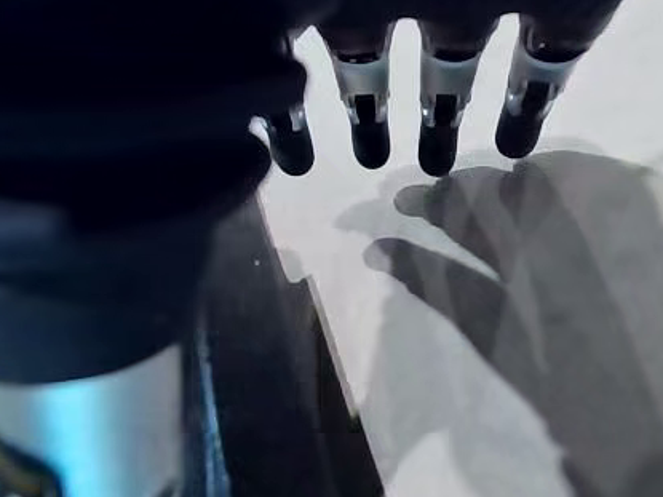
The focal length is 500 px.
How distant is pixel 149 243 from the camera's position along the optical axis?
0.059m

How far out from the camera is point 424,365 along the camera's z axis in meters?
0.159

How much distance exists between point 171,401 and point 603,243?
0.413 feet

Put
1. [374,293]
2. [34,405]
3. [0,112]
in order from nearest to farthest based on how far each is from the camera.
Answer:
[0,112], [34,405], [374,293]

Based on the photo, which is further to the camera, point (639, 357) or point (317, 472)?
point (317, 472)

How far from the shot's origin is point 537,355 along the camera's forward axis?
0.467 feet

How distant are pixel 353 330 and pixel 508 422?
0.060m

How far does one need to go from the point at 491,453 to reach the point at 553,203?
0.079 m

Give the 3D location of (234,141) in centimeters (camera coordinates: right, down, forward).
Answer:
(-1.2, -1.3, 6.3)

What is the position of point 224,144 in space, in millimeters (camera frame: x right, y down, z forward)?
(-13, -13, 62)

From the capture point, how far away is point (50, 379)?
71 mm

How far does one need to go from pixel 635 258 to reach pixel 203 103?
13.3cm

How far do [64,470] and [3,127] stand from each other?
0.054 metres

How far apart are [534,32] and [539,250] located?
0.243ft

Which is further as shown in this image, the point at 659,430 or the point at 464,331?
the point at 464,331

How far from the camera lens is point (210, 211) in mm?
63

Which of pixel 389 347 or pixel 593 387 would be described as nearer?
pixel 593 387

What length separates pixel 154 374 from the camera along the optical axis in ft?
0.252

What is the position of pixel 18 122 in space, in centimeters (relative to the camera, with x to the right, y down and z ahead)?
(-2.9, -1.2, 4.9)

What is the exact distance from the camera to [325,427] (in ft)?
0.538

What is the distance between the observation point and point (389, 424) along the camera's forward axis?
0.513 feet

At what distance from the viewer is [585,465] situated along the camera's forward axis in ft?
0.415

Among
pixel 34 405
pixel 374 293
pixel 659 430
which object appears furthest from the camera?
pixel 374 293
